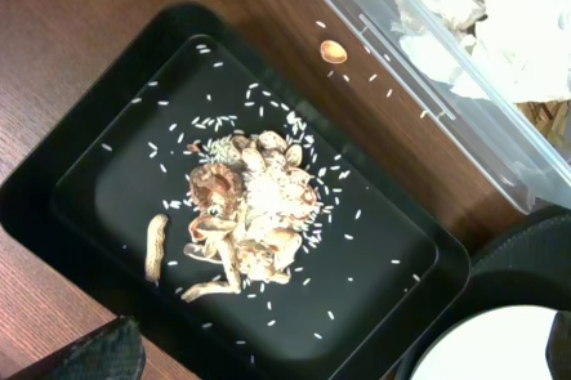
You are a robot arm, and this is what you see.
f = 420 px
Straight-line range from the fingertips to the shallow black tray at pixel (83, 193): 27.7 centimetres.
